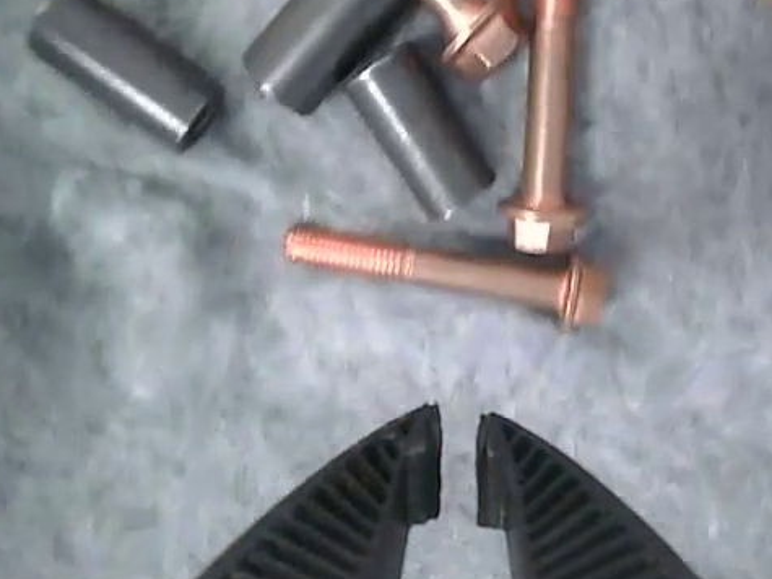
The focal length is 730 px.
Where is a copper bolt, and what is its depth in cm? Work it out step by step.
Position in the image: (571, 290)
Edges: (296, 226), (604, 301)
Size in pixels = sqrt((604 - 296)^2 + (301 - 226)^2) = 317 px
True size ≈ 7.6 cm
Distance from the camera = focal length * true size / size in pixels = 730 * 7.6 / 317 = 17.5 cm
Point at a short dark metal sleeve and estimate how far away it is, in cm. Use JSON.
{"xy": [350, 0], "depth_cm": 15.2}
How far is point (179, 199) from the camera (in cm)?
18.0
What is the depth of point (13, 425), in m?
0.205
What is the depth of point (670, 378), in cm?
19.3
